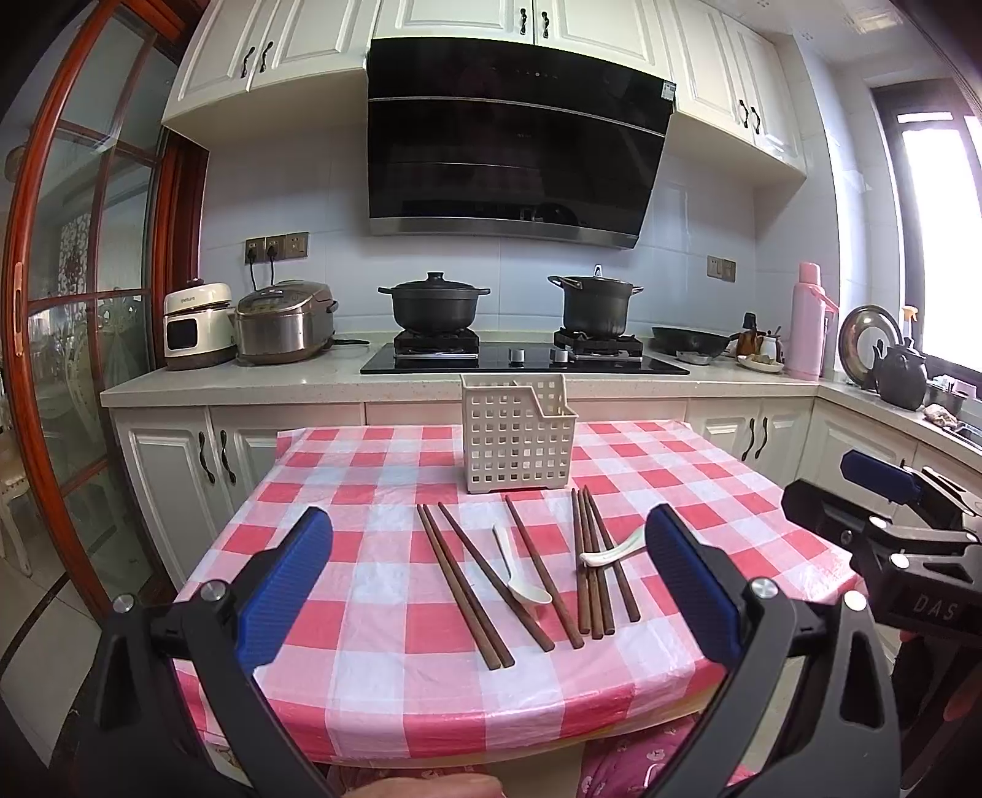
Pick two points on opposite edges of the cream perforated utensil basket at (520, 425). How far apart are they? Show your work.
Real size: about 14.5 cm
Edge pixels: (463, 434), (574, 430)
Apparent size = sqrt((574 - 463)^2 + (434 - 430)^2) = 111 px
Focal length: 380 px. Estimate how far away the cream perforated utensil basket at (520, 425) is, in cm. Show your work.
Distance from the camera = focal length * real size / apparent size = 380 * 14.5 / 111 = 49.6 cm
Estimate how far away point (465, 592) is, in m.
0.317
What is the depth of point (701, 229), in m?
1.302
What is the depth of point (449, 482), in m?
0.532
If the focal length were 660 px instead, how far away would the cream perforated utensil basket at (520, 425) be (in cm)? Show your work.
Distance from the camera = focal length * real size / apparent size = 660 * 14.5 / 111 = 86.2 cm
